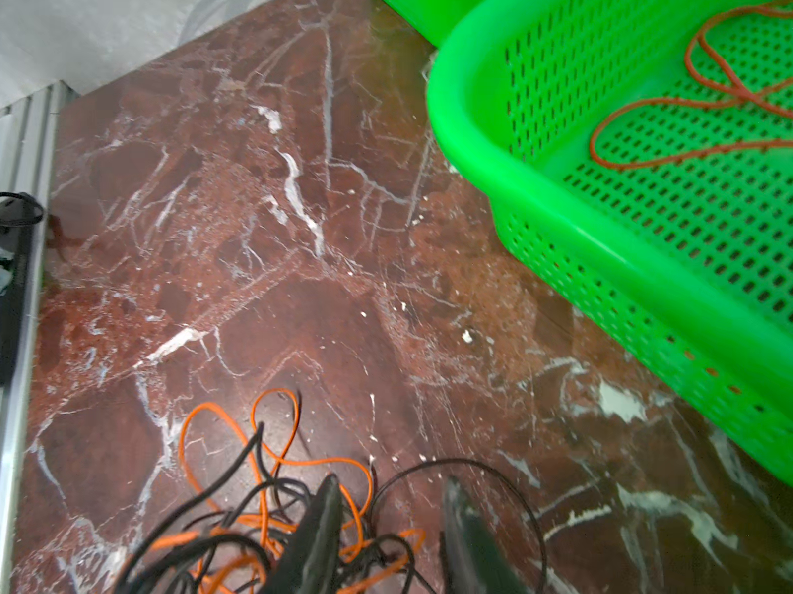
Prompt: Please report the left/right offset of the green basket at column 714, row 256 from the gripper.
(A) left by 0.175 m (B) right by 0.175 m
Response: B

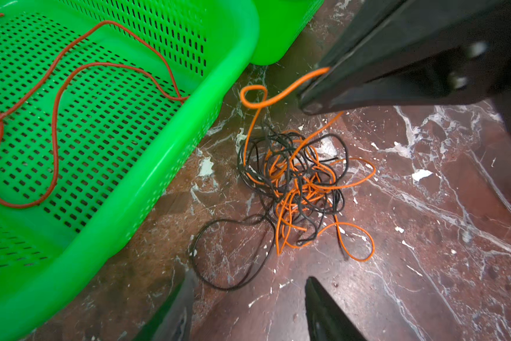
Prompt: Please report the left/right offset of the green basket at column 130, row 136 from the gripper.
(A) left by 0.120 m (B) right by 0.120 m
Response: A

